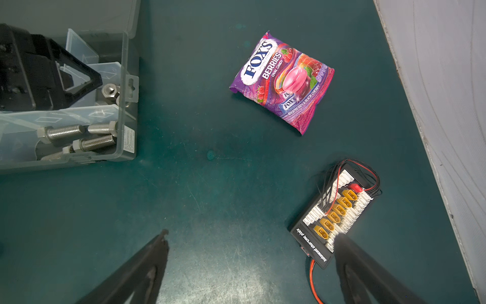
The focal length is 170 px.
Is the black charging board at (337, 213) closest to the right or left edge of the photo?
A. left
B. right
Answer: B. right
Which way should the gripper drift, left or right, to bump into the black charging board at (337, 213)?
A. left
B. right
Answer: B. right
